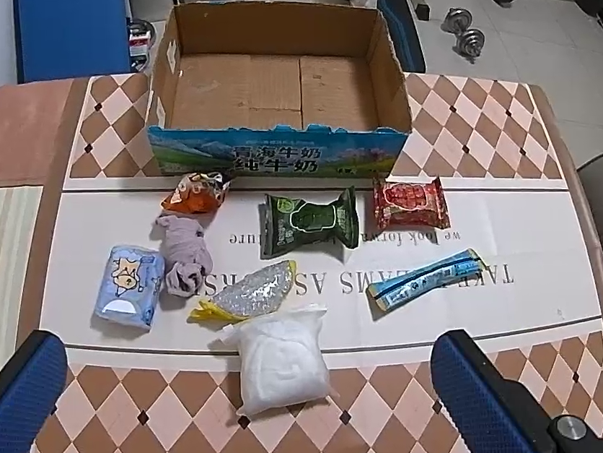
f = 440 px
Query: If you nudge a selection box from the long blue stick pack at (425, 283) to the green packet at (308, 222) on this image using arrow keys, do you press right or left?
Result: left
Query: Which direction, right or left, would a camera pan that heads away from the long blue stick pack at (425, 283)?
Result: left
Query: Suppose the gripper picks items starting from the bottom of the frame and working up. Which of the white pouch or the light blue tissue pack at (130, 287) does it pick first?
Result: the white pouch
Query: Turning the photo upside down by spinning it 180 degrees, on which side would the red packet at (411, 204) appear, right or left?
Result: left
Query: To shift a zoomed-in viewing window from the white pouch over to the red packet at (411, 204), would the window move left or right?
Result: right
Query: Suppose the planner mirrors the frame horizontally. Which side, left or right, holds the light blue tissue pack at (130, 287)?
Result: right
